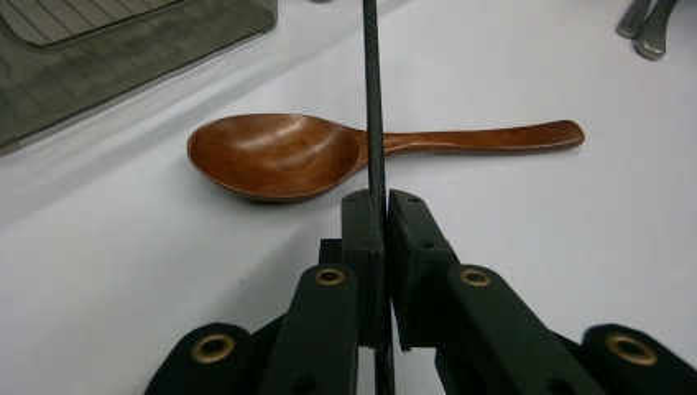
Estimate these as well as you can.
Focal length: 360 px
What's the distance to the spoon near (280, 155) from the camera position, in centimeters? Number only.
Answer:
14.3
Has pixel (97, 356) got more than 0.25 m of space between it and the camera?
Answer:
no
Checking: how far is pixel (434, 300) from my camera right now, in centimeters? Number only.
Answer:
7.7
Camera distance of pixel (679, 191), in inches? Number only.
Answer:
7.1
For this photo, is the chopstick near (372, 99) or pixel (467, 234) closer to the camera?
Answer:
chopstick near (372, 99)
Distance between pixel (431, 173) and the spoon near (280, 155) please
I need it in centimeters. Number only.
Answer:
7.0
